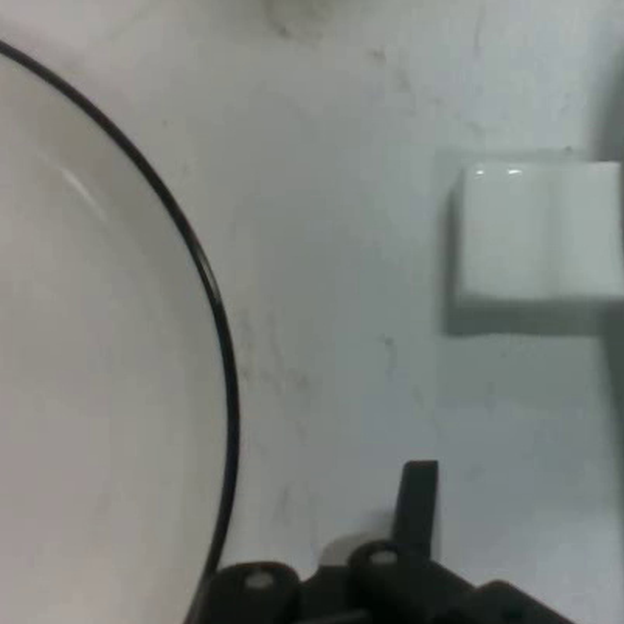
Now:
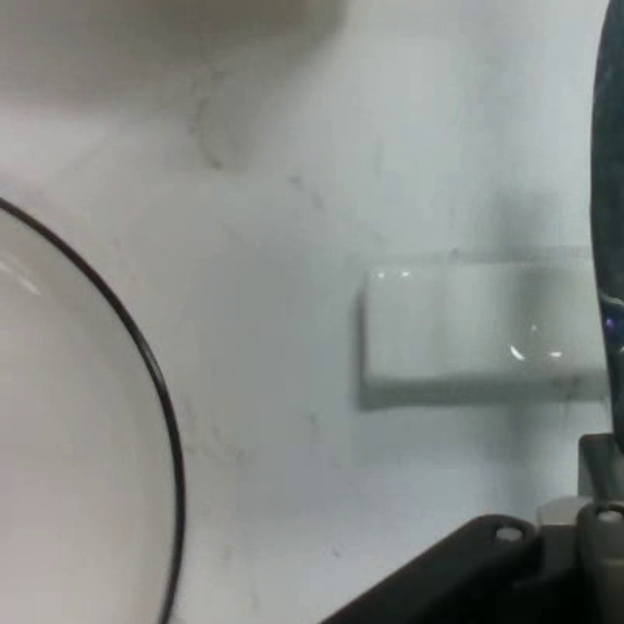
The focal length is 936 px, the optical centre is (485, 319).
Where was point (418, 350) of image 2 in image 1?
[523, 265]
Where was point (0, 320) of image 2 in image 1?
[26, 210]
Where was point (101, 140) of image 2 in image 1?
out of view
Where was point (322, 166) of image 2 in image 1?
[410, 39]
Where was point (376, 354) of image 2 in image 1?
[471, 267]
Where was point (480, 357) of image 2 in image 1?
[600, 278]
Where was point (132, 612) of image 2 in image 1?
[174, 562]
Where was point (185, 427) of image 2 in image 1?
[240, 347]
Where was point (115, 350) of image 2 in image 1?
[160, 250]
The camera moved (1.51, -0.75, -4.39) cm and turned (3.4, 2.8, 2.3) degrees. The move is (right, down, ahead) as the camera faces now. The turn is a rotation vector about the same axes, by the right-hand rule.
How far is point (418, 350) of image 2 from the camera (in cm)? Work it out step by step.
In image 1: (523, 265)
Lens distortion: small
Without the rotation = (523, 265) rotated by (-3.4, -2.8, -2.3) degrees = (476, 320)
Parallax in x = 476 - 418 = 58 px
Pixels from centre = 476 - 485 = -9 px
Depth = (focal length * move right - pixels from centre * move ahead) / parallax = (936 * 1.51 - (-9) * (-4.39)) / 58 = (1413.36 - 39.51) / 58 = 1373.85 / 58 = 23.7 cm
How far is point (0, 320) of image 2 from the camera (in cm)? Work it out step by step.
In image 1: (26, 210)
Lens distortion: too large to triangulate
Depth by eye ~ 24.5 cm
